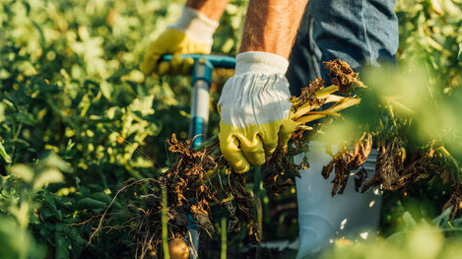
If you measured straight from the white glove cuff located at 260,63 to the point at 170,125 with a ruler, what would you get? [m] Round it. 0.5 meters
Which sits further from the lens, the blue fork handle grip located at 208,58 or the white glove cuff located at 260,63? It's the blue fork handle grip.
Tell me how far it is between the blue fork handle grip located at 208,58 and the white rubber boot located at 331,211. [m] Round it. It's about 0.4 meters.
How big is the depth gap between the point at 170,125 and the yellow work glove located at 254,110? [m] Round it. Roughly 0.5 meters farther from the camera.
